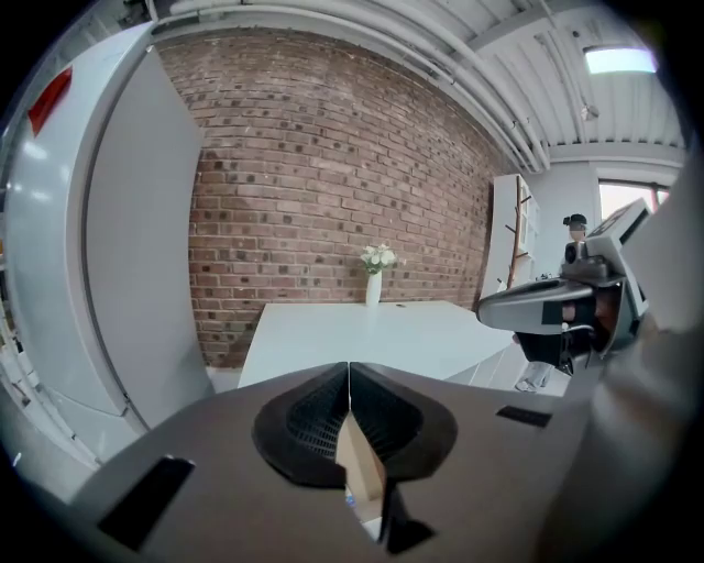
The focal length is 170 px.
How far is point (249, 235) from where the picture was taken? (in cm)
66.4 cm
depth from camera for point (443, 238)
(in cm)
108.9 cm
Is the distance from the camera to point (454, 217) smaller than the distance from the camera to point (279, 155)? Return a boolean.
false
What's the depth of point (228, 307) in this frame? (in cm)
69.0 cm
